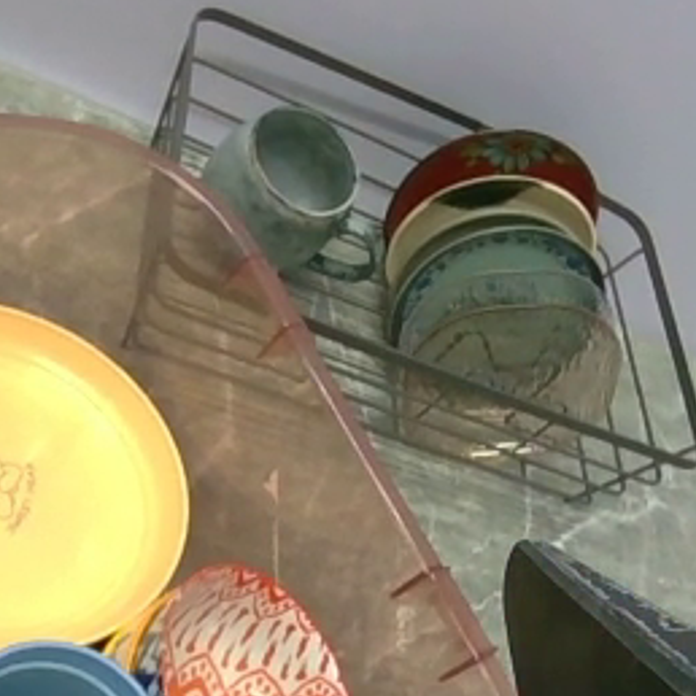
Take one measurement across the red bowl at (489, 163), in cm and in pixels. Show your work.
Real size ≈ 13.5 cm
Opposite edges: (398, 190), (589, 170)
Apparent size = √((589 - 398)² + (190 - 170)²) = 192 px
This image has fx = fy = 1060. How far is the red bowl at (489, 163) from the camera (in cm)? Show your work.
Distance = focal length · real size / apparent size = 1060 · 13.5 / 192 = 74.5 cm
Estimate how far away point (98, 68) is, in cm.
76.2
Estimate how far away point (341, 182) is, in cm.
69.3
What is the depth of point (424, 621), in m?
0.48
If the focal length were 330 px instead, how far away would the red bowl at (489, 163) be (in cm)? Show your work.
Distance = focal length · real size / apparent size = 330 · 13.5 / 192 = 23.2 cm
